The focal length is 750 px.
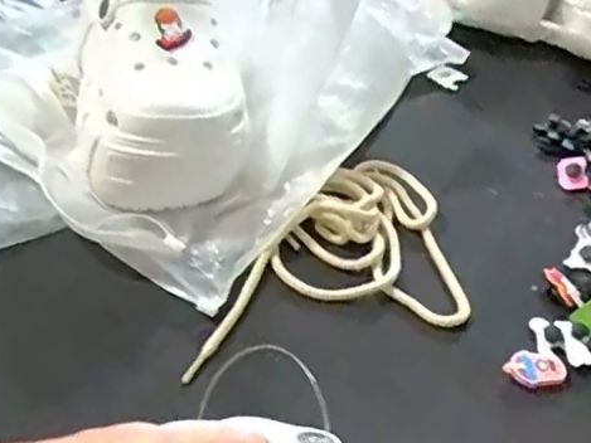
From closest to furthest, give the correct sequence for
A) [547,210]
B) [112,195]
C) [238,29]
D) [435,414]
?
1. [435,414]
2. [112,195]
3. [547,210]
4. [238,29]

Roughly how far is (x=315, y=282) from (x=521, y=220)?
0.542 ft

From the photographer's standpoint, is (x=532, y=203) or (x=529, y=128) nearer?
(x=532, y=203)

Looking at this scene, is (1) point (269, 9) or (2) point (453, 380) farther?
(1) point (269, 9)

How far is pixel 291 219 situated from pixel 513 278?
14.9 centimetres

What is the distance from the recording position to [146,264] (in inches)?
18.12

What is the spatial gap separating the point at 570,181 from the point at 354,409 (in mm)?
266

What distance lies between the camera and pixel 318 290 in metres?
0.47

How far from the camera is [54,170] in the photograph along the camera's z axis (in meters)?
0.50

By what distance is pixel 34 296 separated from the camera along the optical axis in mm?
448

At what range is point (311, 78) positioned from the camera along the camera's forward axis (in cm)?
51.4

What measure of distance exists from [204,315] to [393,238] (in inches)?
5.47

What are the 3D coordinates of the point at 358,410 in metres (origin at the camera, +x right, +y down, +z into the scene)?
(0.035, 0.104, 0.411)

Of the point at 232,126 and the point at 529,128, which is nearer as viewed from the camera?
the point at 232,126

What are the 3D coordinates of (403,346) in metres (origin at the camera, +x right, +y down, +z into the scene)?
(0.064, 0.074, 0.439)

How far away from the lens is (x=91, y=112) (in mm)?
494

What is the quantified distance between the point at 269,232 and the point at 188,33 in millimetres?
143

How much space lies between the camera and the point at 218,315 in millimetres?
442

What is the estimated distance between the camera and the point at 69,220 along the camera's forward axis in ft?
1.52

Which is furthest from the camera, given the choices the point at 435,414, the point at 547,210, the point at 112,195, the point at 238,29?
the point at 238,29

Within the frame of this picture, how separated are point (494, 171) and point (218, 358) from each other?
0.27 m

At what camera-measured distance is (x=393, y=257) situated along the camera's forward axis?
19.11 inches

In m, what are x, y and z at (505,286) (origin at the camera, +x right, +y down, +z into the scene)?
(0.135, 0.042, 0.477)
